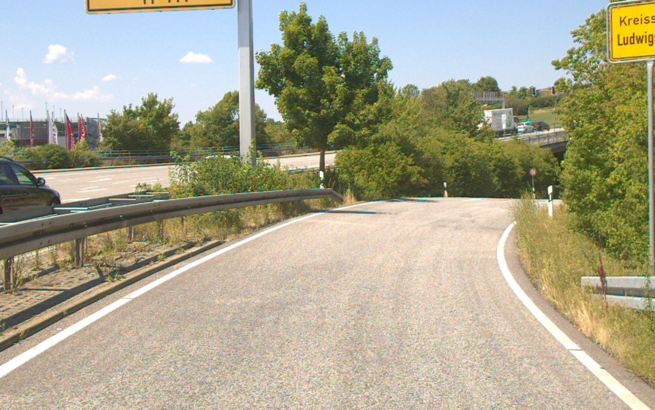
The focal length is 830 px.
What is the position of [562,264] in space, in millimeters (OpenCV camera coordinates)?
(3258, 782, 11542)

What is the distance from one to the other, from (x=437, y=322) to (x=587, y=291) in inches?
97.5

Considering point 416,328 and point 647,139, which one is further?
point 647,139

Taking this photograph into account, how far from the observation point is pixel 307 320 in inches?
318

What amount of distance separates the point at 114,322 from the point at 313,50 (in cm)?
2710

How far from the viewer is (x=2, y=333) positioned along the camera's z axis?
269 inches

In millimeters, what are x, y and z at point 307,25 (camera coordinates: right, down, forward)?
(-834, -7008, 33632)

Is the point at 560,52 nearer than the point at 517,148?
Yes

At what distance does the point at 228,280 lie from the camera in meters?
10.6

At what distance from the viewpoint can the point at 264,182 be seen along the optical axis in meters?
22.7

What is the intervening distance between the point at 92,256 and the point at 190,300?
122 inches

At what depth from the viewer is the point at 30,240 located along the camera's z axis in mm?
8432

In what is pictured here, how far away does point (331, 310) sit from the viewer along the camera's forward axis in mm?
8803

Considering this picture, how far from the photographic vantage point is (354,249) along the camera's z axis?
48.4ft

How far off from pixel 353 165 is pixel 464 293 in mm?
32662

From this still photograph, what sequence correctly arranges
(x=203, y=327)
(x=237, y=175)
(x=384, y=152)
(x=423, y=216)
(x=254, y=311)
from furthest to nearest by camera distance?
(x=384, y=152), (x=423, y=216), (x=237, y=175), (x=254, y=311), (x=203, y=327)

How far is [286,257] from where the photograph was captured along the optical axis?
43.4 feet

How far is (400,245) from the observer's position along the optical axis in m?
15.8

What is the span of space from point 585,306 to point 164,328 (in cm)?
423

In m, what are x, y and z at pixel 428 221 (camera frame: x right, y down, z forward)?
(2.76, 0.43, 22.78)

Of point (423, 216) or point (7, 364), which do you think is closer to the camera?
point (7, 364)

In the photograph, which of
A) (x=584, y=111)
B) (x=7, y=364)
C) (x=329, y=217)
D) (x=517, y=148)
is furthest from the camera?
(x=517, y=148)

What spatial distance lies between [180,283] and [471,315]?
12.1 feet
